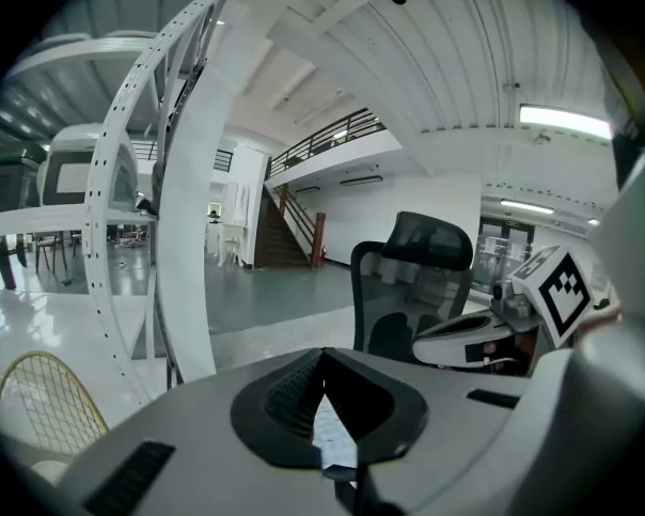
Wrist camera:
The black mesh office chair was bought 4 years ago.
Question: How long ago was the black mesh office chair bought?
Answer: 4 years ago

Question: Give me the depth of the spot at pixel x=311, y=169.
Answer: 12.4ft.

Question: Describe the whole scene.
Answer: A wide-angle view shows a large, bright room with white walls, a ribbed white ceiling and a grey floor. A black mesh office chair stands near the middle, with white perforated shelving on the left and a white cube bearing a black-and-white marker on the right. In the background, stairs lead towards an upper level with a railing.

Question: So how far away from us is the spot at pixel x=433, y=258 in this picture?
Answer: 1.7ft.

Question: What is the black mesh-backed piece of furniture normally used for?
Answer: Sitting on

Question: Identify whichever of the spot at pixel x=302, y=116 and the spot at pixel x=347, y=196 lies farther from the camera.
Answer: The spot at pixel x=302, y=116.

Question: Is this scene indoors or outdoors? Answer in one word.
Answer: Indoors

